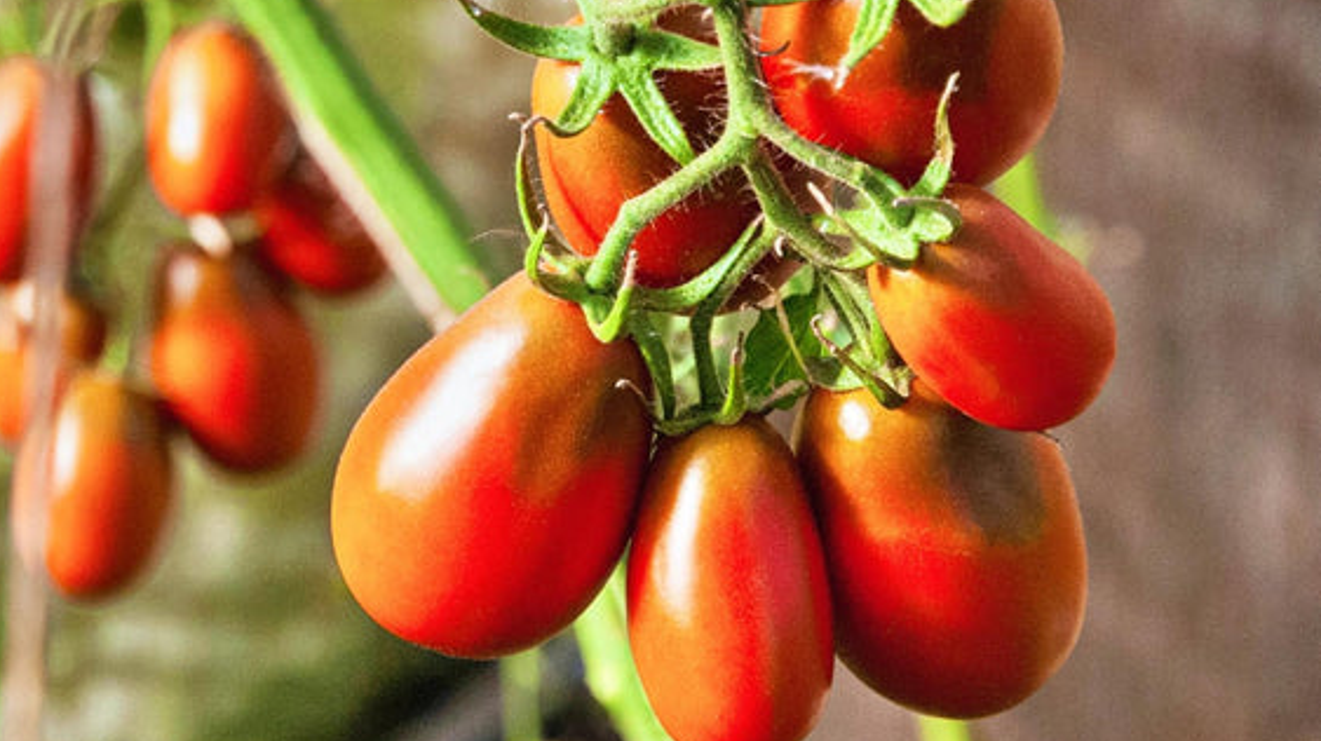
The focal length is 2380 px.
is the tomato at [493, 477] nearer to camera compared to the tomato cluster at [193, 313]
yes

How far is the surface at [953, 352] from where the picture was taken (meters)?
0.300 meters

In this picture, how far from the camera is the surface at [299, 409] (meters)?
0.567 meters

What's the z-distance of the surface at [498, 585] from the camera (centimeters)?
31.9 centimeters

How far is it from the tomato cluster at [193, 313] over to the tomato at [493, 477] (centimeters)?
25.2 centimeters

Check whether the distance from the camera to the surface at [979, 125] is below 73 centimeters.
yes

